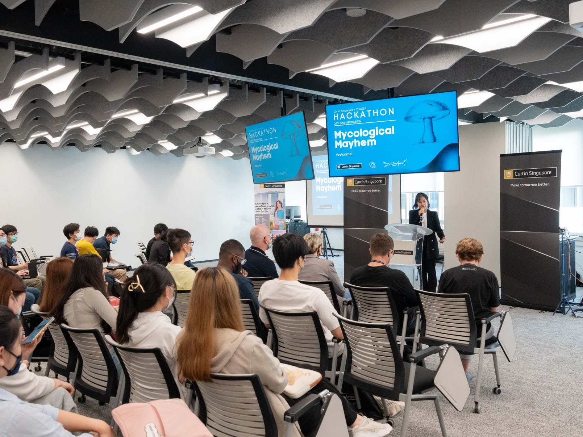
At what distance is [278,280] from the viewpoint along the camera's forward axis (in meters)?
3.34

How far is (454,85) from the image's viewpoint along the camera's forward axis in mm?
6981

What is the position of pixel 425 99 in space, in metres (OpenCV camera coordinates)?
(1.42, -1.27, 5.21)

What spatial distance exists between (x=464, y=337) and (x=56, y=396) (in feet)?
9.44

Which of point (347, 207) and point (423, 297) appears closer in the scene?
point (423, 297)

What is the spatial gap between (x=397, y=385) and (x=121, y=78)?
196 inches

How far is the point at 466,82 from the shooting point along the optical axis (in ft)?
20.4

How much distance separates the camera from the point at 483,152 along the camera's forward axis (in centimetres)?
889

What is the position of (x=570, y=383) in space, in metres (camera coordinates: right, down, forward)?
(2.41, 1.43, 4.28)

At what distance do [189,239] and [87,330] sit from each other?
2.08 meters

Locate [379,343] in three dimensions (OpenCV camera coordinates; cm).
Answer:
(52, 73, 287)

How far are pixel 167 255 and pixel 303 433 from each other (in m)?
5.25

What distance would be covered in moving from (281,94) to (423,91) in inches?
82.4

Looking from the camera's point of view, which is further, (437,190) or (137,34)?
(437,190)

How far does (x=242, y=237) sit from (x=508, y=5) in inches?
515

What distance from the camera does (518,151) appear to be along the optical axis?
31.1ft

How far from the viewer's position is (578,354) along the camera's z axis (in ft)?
16.9

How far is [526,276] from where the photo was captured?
293 inches

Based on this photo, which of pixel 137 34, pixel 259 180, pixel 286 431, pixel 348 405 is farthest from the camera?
pixel 259 180

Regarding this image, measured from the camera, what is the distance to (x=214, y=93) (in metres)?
6.76

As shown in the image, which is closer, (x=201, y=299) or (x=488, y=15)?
(x=201, y=299)

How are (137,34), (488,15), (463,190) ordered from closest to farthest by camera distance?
1. (488,15)
2. (137,34)
3. (463,190)

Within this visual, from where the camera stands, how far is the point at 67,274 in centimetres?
347
